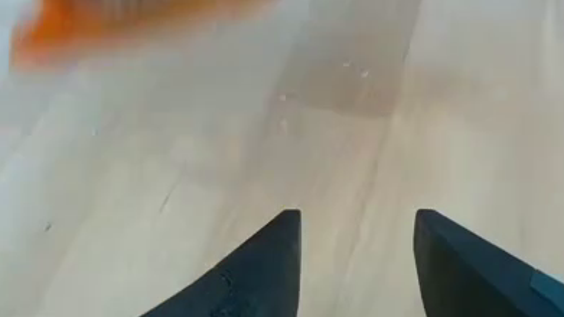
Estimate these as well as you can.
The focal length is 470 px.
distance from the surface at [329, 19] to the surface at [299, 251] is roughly 0.135m
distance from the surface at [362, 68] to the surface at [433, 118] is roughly 0.036m
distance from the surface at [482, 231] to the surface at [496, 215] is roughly 0.007m
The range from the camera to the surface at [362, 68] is 0.183m.
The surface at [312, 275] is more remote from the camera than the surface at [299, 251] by 0.051m.
